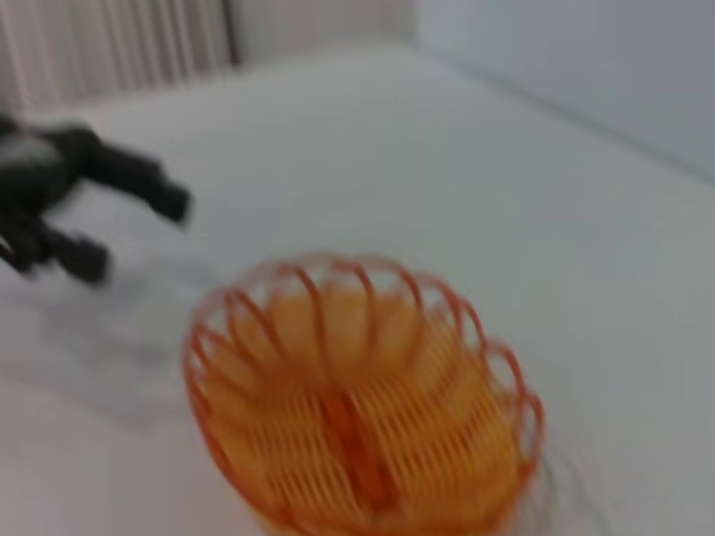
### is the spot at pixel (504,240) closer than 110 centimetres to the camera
Yes.

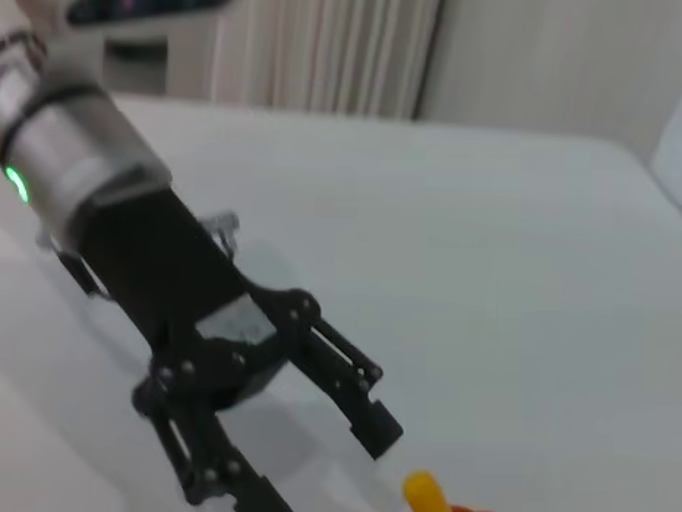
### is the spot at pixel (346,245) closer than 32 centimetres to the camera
No.

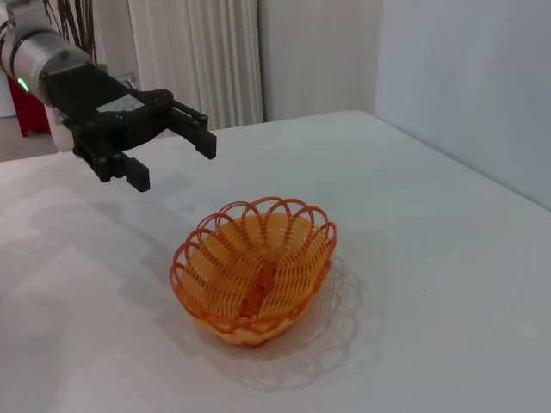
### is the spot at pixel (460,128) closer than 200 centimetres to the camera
Yes.

